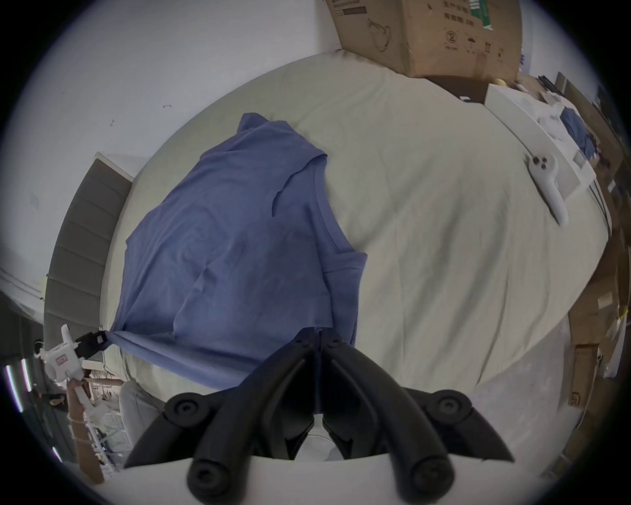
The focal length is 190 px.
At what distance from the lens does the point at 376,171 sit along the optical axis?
0.735ft

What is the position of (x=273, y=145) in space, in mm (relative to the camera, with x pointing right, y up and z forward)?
(-72, 183, 281)

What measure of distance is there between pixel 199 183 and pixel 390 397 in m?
0.41

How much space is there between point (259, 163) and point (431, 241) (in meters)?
0.27

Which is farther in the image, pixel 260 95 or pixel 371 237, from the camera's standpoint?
pixel 260 95

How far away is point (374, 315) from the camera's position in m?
0.17

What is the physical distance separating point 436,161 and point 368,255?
6.72 inches

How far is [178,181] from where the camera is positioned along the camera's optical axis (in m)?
0.40

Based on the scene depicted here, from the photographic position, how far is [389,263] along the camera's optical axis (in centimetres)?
18.3

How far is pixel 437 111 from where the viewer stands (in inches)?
9.24

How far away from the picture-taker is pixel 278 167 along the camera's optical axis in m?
0.26

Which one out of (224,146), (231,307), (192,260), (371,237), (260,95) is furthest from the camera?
(260,95)

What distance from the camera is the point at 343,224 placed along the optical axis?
0.21m

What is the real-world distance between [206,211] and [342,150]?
0.25 metres

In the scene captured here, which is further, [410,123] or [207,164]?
[207,164]

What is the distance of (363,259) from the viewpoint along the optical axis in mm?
191

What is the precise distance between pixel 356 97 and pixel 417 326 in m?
0.43

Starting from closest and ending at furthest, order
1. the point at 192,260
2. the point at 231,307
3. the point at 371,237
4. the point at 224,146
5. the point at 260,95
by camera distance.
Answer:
the point at 371,237, the point at 231,307, the point at 192,260, the point at 224,146, the point at 260,95

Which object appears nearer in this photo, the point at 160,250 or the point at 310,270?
the point at 310,270

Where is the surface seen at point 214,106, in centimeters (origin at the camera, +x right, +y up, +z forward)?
(-47.0, 68.5, 60.9)

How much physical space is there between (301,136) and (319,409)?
34.9 centimetres

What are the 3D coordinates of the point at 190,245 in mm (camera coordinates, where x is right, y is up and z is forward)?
(-217, 14, 280)

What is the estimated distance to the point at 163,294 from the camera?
270mm
